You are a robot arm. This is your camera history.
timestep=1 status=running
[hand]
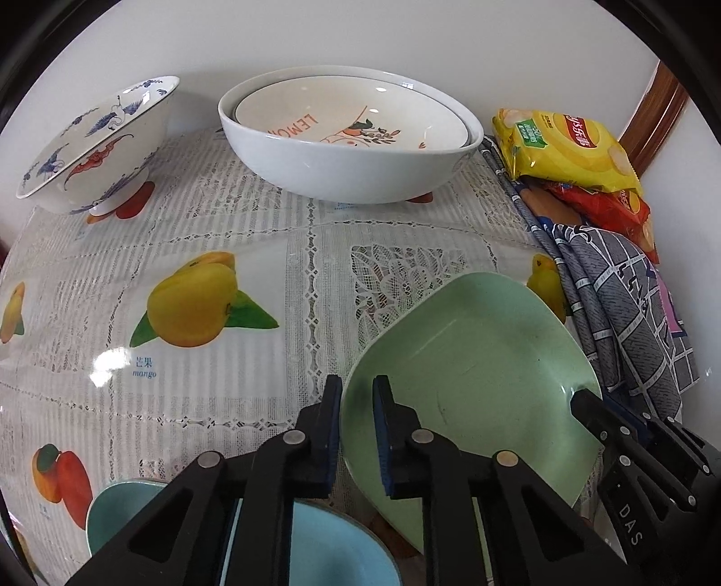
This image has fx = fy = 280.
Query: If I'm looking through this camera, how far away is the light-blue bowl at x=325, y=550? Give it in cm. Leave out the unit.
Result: 8.4
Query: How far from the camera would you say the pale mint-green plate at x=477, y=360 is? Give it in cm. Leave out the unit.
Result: 13.6
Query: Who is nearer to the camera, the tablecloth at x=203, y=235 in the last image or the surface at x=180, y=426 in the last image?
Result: surface at x=180, y=426 in the last image
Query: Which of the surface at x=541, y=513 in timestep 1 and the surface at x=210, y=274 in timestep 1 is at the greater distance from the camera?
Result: surface at x=210, y=274 in timestep 1
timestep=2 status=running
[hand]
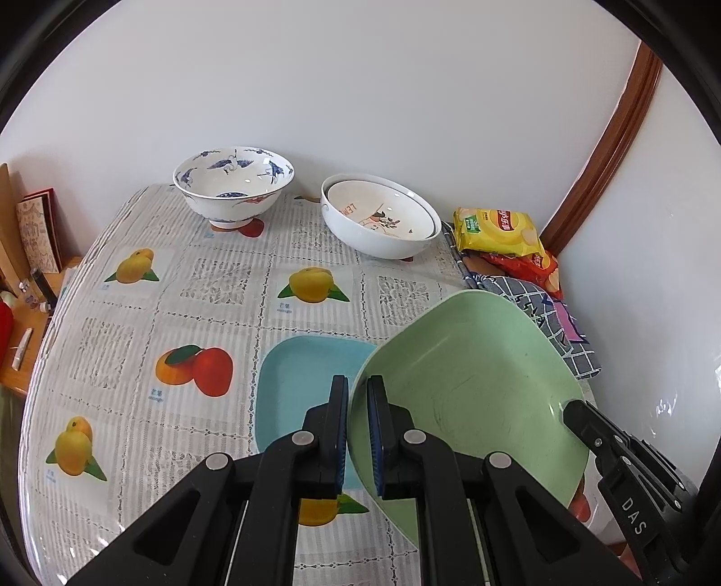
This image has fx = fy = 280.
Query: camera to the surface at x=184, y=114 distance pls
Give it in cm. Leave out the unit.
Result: 31.5
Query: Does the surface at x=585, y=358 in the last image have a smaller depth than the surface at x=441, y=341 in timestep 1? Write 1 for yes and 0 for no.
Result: 0
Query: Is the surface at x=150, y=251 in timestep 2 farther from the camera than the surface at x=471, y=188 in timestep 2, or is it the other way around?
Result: surface at x=471, y=188 in timestep 2
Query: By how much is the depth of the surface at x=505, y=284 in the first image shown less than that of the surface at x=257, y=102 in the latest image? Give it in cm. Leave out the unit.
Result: 20.1
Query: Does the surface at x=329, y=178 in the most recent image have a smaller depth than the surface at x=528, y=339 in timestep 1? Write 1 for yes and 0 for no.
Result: 0
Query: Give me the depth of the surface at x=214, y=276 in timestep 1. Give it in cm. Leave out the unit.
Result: 14.0
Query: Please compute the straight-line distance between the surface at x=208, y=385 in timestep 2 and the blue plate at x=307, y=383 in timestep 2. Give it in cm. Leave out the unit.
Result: 9.7
